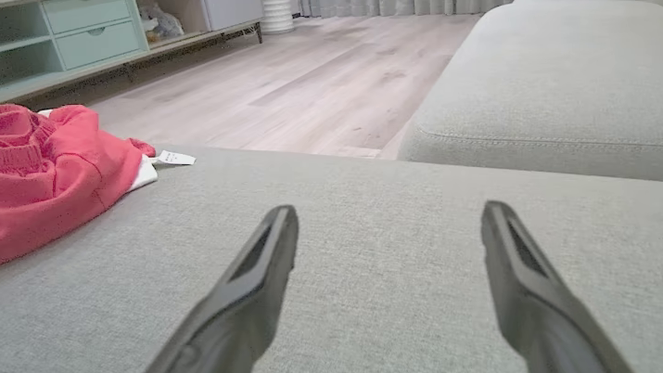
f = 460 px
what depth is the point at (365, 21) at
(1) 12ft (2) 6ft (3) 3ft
(1)
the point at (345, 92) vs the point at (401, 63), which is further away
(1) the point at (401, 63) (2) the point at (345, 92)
(1)
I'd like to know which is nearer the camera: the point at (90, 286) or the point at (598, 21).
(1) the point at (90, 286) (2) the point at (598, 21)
(1)
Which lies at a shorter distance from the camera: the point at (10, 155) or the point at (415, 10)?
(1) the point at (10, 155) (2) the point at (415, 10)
(1)
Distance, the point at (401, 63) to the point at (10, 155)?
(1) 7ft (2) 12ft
(1)
